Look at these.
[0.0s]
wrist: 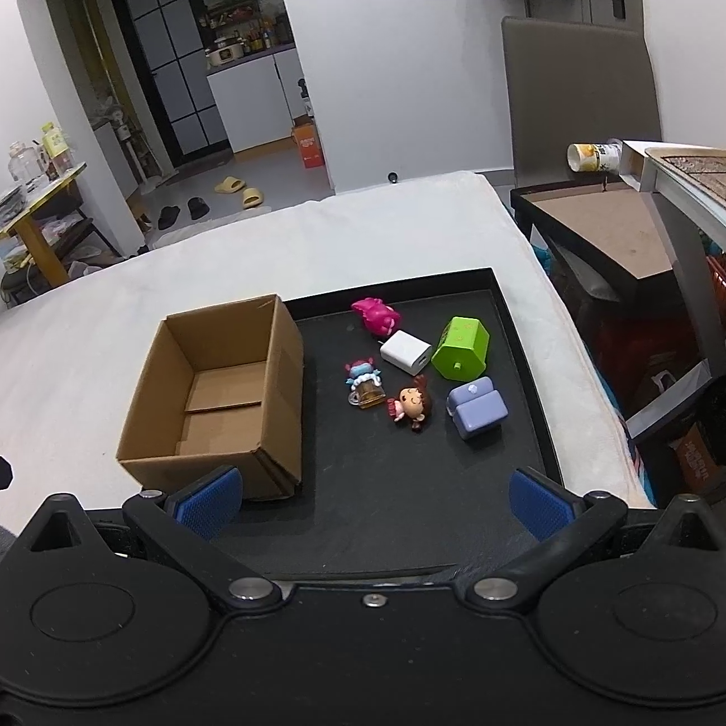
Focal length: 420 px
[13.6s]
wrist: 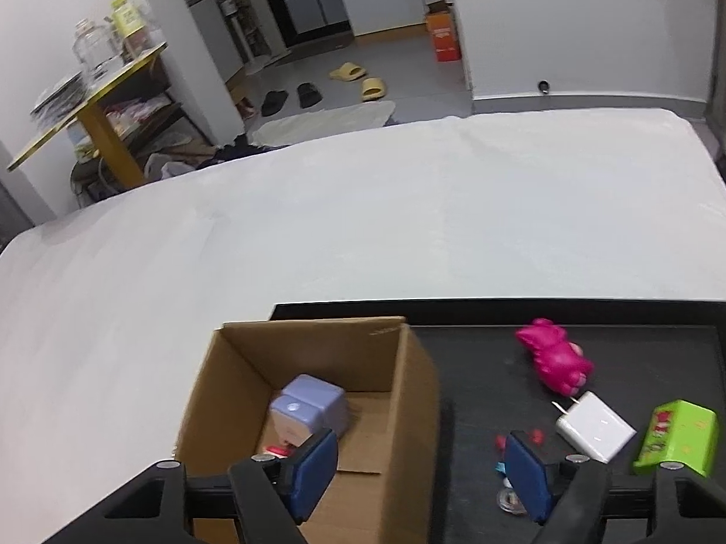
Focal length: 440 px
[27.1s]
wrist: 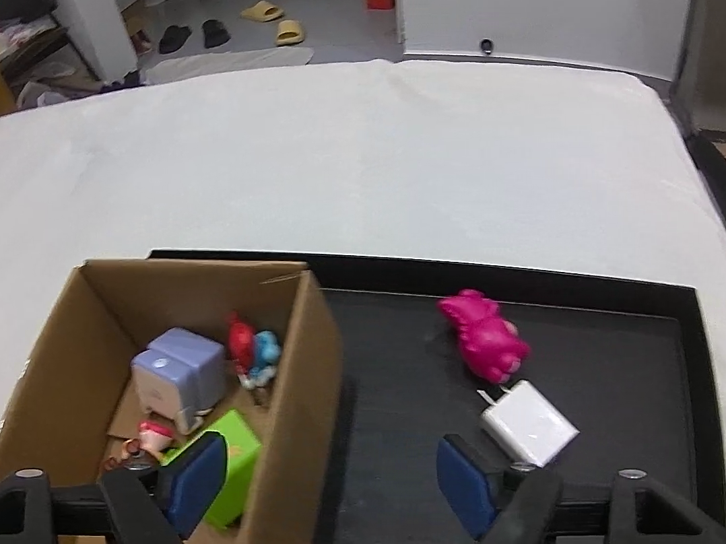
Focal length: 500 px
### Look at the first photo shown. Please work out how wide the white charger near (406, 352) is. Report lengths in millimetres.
53 mm

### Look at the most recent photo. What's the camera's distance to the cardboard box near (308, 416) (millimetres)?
244 mm

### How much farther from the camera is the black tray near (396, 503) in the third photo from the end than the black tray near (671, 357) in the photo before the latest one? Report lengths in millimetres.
49 mm

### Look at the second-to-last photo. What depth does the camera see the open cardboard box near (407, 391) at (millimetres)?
257 mm

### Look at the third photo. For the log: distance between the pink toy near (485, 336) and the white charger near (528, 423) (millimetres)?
58 mm

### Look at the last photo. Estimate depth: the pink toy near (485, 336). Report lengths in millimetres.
289 mm

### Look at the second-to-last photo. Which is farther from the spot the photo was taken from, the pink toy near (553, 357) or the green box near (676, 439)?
the pink toy

